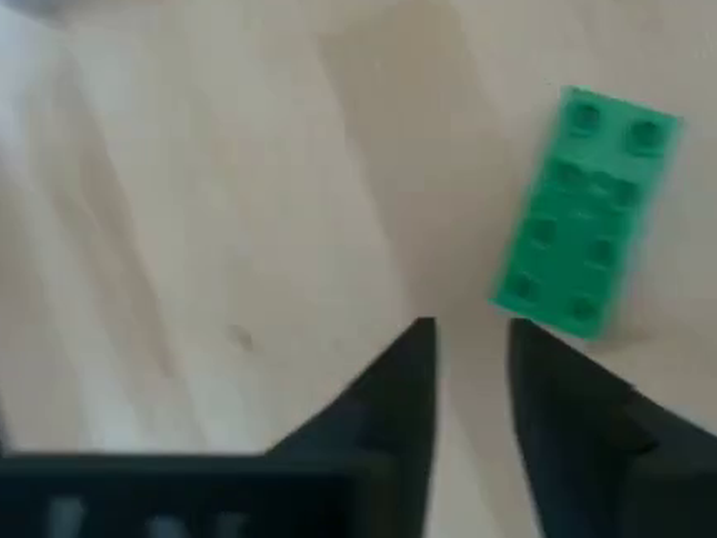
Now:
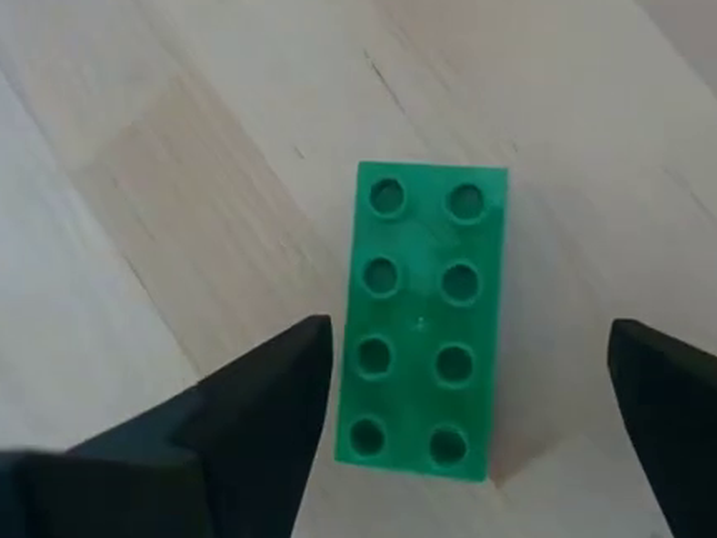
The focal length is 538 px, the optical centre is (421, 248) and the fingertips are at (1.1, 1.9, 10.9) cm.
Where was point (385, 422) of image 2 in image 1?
[538, 281]
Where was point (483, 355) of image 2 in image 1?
[624, 250]
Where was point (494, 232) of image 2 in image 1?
[659, 162]
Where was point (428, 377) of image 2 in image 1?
[579, 256]
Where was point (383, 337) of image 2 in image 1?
[556, 220]
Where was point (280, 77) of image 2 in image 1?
[506, 5]
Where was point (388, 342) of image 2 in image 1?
[557, 224]
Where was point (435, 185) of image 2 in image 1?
[625, 117]
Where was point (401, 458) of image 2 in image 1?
[543, 310]
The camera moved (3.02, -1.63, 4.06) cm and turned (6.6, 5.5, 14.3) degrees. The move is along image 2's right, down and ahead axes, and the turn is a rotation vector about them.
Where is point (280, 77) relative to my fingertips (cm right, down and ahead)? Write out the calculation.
In image 1: (506, 5)
Lens distortion: small
Corrected for the turn = (506, 5) rotated by (-6.6, -5.5, -14.3) degrees = (400, 70)
Shift in x = 400 - 280 = 120 px
Pixels from centre = 400 - 421 = -21 px
Depth = (focal length · move right - pixels from centre · move ahead) / shift = (538 · 3.02 - (-21) · 4.06) / 120 = (1624.76 - (-85.26)) / 120 = 1710.02 / 120 = 14.3 cm
Right of the camera = (x - centre x) · depth / focal length = (280 - 421) · 14.3 / 538 = -3.7 cm
Down from the camera = (y - centre y) · depth / focal length = (77 - 248) · 14.3 / 538 = -4.5 cm
From the fingertips = (right, down, depth) - fingertips = (-3.7, -4.5, 14.3) - (1.1, 1.9, 10.9) = (-4.8, -6.4, 3.4) cm
Between the fingers? no
